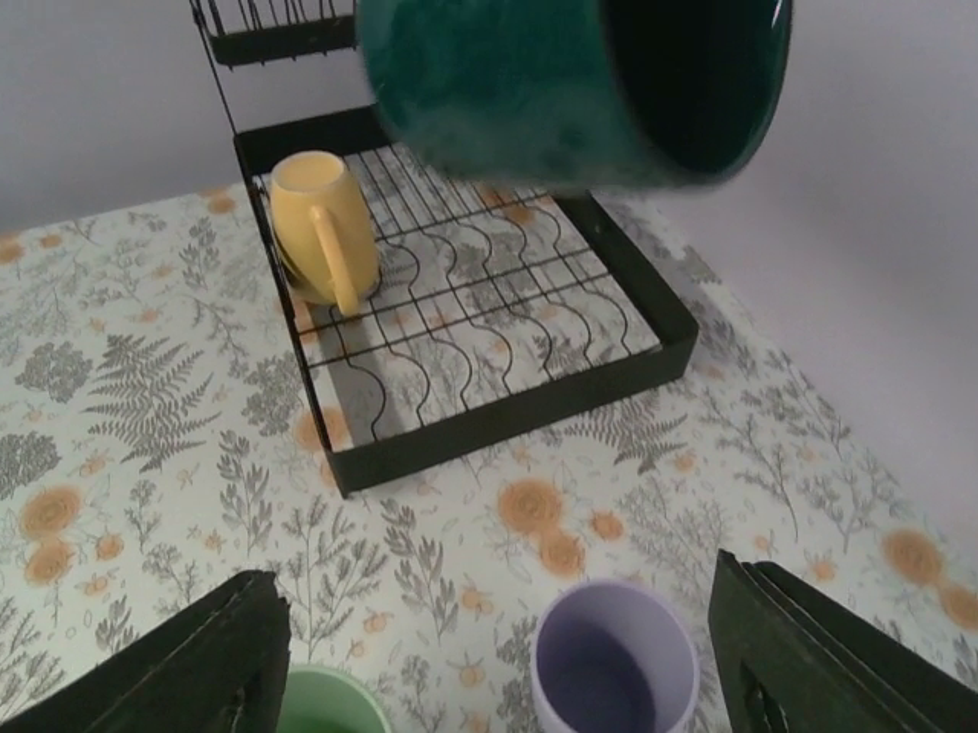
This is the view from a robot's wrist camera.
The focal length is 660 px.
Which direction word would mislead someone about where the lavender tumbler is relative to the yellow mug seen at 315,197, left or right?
Left.
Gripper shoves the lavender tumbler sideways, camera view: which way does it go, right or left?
Right.
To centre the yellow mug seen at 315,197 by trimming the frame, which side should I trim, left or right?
Right.
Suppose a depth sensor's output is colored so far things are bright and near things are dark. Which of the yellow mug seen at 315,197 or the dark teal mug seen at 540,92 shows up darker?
The dark teal mug.
